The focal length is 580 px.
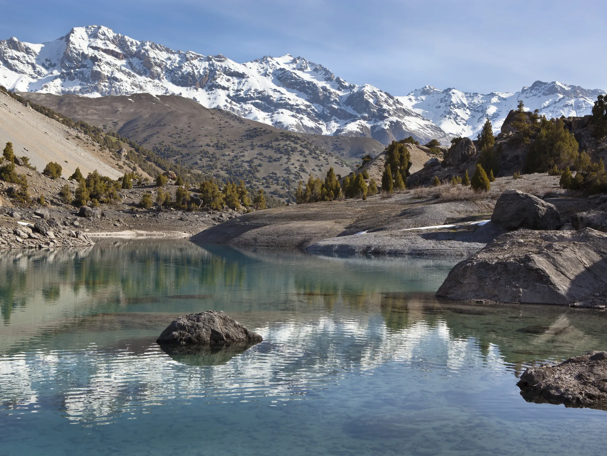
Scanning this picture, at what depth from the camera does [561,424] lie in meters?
11.0

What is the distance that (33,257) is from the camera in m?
50.5

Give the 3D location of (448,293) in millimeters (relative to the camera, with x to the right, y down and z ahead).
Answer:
(6802, 3070, 27177)

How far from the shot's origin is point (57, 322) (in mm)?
21259

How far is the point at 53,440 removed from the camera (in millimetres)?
10228

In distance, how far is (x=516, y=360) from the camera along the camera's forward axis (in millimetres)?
15775

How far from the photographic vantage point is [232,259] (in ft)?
175

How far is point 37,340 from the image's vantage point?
18149mm

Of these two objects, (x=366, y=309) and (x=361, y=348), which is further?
(x=366, y=309)

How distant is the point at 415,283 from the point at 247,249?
35.5m

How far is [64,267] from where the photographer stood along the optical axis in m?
42.4

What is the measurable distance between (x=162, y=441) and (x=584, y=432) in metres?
7.62

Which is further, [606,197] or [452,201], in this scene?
[452,201]

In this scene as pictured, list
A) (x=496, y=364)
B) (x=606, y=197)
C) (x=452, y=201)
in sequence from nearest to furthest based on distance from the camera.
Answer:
(x=496, y=364) → (x=606, y=197) → (x=452, y=201)

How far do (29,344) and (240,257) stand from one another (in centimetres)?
3848

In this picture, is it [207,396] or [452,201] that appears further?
[452,201]

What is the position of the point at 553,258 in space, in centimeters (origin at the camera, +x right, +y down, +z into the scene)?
(1096, 134, 2538)

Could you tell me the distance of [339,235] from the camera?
6383 centimetres

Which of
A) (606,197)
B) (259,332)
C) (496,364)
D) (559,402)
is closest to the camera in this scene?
(559,402)

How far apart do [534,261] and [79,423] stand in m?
20.1

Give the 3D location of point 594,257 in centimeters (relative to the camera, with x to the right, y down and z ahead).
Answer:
(1320, 134, 2614)

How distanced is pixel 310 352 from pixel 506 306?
1115 centimetres

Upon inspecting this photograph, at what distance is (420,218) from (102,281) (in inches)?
1429
